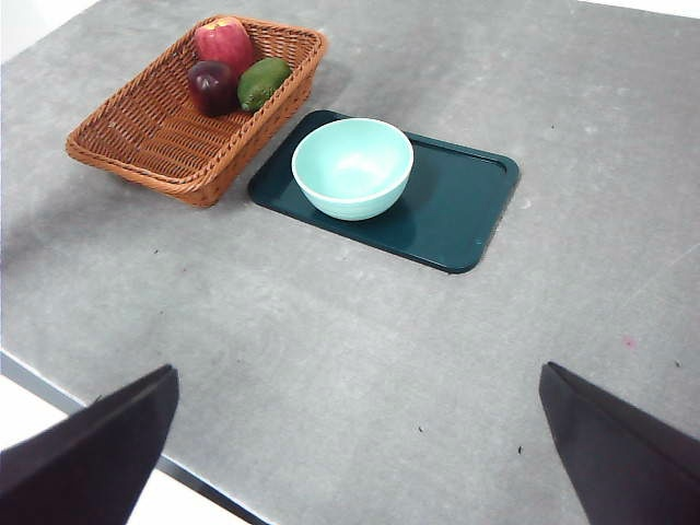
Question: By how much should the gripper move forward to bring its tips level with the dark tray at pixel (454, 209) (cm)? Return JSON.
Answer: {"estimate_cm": 38.7}

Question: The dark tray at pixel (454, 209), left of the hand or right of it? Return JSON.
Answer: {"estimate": "right"}

